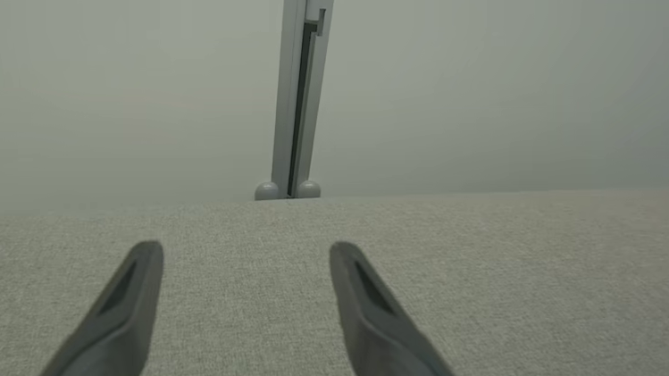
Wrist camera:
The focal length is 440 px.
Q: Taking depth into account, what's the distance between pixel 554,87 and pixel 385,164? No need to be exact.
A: approx. 29 centimeters
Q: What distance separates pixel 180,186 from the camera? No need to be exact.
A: approx. 67 centimeters
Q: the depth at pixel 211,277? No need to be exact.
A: approx. 29 centimeters
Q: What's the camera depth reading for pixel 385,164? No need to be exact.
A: approx. 76 centimeters
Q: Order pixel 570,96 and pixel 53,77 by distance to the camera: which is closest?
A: pixel 53,77
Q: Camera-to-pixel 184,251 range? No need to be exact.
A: approx. 32 centimeters
